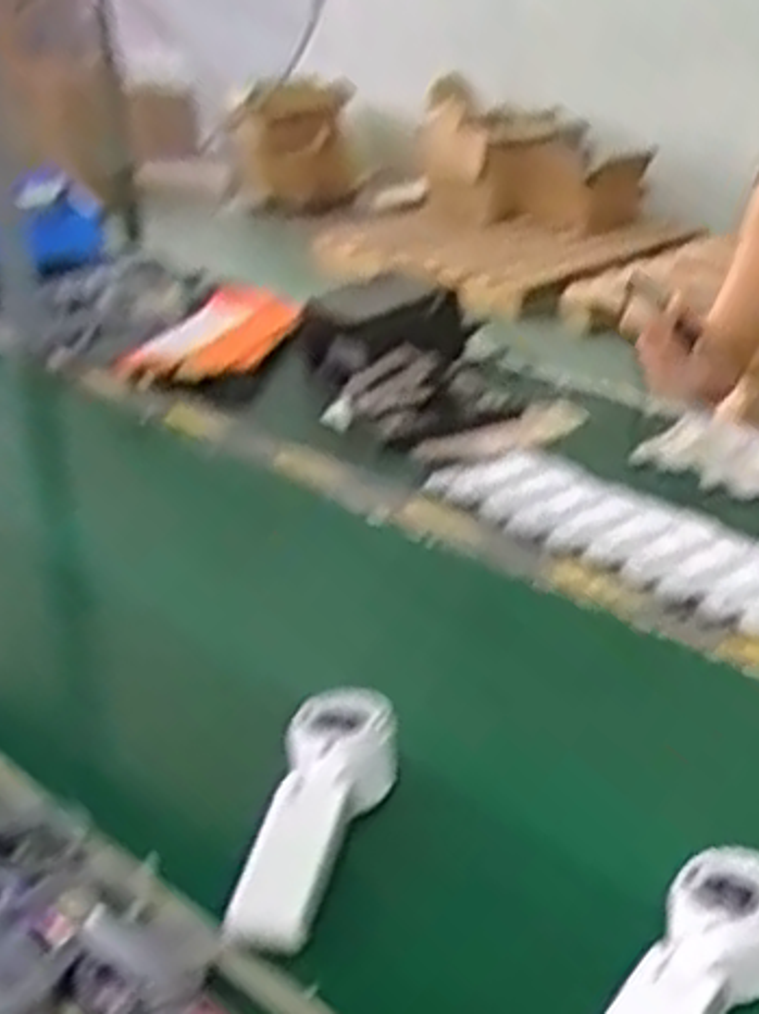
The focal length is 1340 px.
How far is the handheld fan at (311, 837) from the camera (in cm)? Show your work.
Edge pixels: (364, 688), (275, 953)
Actual size ≈ 15.7 cm
Size in pixels = sqrt((364 - 275)^2 + (953 - 688)^2) = 280 px
Distance = focal length * actual size / size in pixels = 1340 * 15.7 / 280 = 75.1 cm
